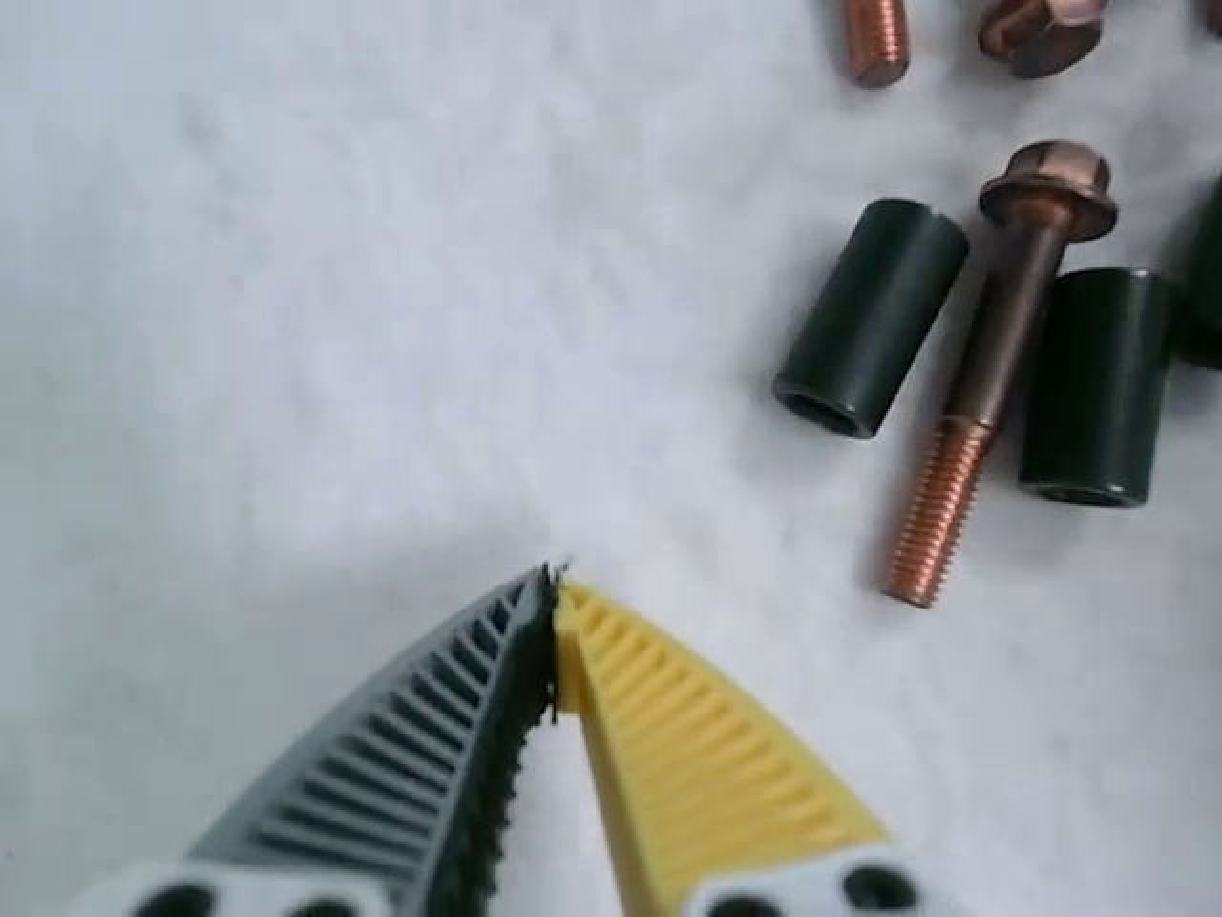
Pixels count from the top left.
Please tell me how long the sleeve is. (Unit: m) 0.037 m
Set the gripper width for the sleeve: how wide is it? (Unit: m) 0.018 m
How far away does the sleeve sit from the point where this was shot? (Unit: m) 0.133 m
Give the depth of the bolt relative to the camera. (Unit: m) 0.135 m
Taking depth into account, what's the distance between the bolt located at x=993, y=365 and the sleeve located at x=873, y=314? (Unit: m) 0.021 m
